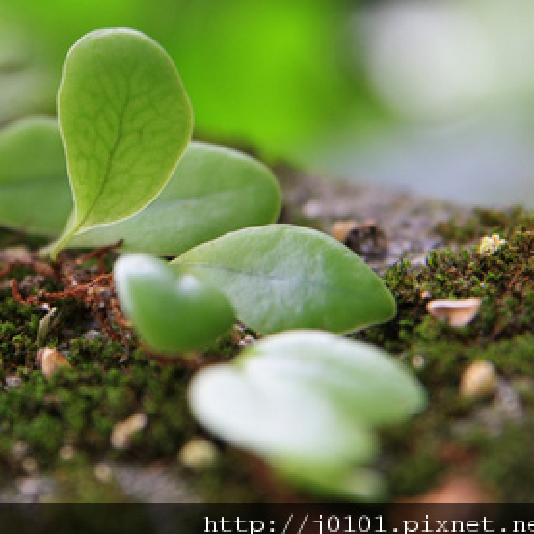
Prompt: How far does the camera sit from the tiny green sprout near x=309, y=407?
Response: 9.9 centimetres

